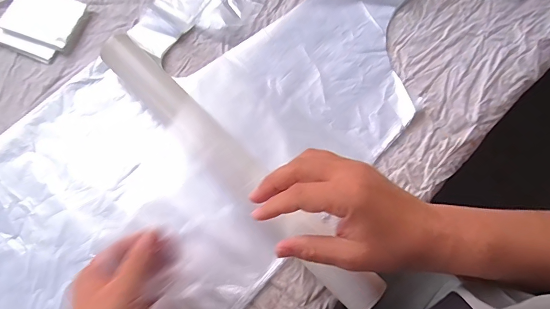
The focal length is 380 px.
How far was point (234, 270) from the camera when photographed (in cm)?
35.2

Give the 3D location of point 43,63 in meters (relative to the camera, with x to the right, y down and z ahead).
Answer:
(-0.264, -0.104, 0.423)

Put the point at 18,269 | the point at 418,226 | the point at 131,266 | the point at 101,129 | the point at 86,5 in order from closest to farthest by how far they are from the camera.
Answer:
1. the point at 418,226
2. the point at 131,266
3. the point at 18,269
4. the point at 101,129
5. the point at 86,5

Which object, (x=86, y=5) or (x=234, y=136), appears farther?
(x=86, y=5)

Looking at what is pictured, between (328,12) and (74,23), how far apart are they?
0.973 feet

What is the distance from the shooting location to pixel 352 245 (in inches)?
9.97

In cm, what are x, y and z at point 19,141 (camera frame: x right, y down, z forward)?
(-26.8, -1.3, 38.5)

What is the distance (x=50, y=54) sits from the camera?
16.70 inches

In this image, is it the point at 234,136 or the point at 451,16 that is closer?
the point at 234,136

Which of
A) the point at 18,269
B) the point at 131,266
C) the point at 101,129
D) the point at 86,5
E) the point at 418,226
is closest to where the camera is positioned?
the point at 418,226

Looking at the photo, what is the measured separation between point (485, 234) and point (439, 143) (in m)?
0.161

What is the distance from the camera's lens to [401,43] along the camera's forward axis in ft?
1.472

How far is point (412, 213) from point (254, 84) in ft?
0.749

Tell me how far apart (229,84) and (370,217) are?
23.2cm

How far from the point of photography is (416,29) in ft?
1.484

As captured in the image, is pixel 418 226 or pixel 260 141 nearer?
pixel 418 226

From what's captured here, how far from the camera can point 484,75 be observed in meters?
0.433

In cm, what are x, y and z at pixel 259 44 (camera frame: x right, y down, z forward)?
(-1.8, -12.5, 43.6)

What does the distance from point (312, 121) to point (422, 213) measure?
0.173m

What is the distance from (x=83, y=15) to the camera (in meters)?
0.439

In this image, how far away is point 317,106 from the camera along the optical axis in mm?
414

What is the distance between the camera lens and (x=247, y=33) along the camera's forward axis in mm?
443

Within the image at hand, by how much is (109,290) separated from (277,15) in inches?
13.77
